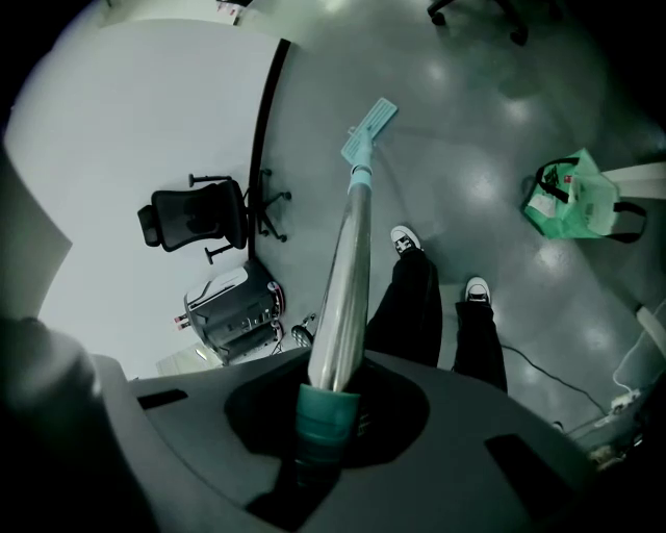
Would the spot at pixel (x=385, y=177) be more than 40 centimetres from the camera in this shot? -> yes
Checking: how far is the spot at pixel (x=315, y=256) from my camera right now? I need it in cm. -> 118.9
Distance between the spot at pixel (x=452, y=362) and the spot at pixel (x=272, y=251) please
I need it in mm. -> 1824
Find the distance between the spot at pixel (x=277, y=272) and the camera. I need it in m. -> 1.753
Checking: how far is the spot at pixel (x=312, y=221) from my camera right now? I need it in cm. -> 109.2
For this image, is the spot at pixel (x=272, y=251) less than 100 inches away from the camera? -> yes
